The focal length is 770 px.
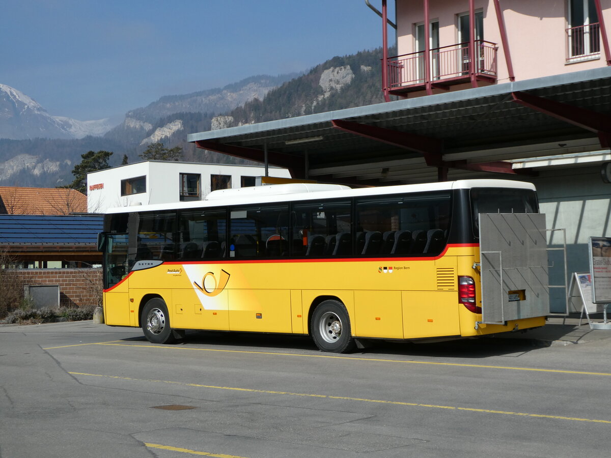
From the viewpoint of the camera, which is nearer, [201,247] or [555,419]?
[555,419]

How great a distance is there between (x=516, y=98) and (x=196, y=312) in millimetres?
8067

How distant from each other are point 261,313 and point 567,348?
5.95m

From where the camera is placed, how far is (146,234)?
17.9 metres

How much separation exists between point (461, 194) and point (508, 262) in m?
1.54

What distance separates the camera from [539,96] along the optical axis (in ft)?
49.9

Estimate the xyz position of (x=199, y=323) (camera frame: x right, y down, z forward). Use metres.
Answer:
(-2.32, 2.08, 16.95)

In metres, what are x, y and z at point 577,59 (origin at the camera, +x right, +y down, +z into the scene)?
(8.07, -5.02, 22.97)

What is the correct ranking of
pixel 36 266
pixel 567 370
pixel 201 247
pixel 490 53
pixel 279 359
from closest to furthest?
pixel 567 370 < pixel 279 359 < pixel 201 247 < pixel 490 53 < pixel 36 266

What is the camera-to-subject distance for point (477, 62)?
24.9m

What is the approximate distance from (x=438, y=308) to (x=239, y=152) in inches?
409

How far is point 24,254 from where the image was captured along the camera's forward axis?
29.2m

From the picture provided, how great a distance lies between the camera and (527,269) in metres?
13.8

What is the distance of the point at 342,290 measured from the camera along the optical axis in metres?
14.5

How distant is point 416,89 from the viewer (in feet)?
84.6

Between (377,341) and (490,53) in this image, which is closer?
(377,341)

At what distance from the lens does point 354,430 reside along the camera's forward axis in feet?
25.5

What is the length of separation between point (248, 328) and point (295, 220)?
8.55ft

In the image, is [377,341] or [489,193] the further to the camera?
[377,341]

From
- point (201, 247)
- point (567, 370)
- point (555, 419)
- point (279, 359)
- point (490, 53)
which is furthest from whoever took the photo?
point (490, 53)

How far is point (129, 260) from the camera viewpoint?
721 inches

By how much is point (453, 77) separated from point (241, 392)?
57.6 ft

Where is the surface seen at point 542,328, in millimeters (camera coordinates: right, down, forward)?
(5197, 2194, 16984)
